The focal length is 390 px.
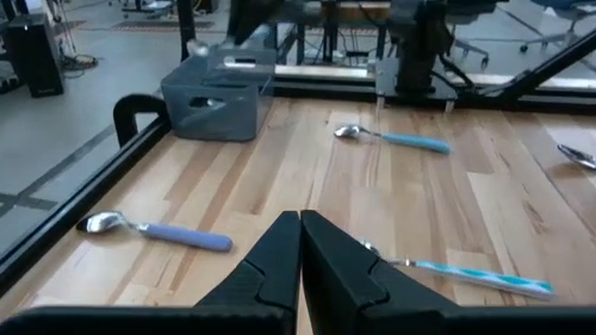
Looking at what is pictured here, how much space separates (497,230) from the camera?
39.1cm

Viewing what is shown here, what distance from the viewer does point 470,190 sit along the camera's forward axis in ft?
1.473

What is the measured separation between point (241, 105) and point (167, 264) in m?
0.246

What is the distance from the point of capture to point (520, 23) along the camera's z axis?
13.719ft

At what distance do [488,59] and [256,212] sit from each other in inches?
142.46

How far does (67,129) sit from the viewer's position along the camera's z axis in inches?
101.49

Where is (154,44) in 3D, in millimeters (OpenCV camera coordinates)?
(-1722, -1469, 4467)

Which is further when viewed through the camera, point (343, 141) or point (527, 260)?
point (343, 141)

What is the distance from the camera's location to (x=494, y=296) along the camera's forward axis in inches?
12.65

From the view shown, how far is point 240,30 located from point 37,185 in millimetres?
2023

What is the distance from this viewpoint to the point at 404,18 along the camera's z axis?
594 mm

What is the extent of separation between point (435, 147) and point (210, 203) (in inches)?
11.96

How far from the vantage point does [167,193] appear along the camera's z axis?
0.434m

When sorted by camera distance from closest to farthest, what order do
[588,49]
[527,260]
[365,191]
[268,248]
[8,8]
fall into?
1. [268,248]
2. [527,260]
3. [365,191]
4. [588,49]
5. [8,8]

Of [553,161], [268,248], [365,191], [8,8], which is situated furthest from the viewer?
[8,8]

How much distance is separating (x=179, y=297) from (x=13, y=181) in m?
2.257

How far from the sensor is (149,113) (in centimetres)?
57.6

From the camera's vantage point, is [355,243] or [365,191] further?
[365,191]

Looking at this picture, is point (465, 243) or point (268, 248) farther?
point (465, 243)

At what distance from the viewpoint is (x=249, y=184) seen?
454mm

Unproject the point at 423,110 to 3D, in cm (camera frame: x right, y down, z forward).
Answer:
(20.2, -9.3, 64.1)

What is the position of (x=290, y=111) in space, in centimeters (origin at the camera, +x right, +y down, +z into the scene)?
(-1.4, -9.2, 63.6)

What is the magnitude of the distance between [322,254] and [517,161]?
50.4cm
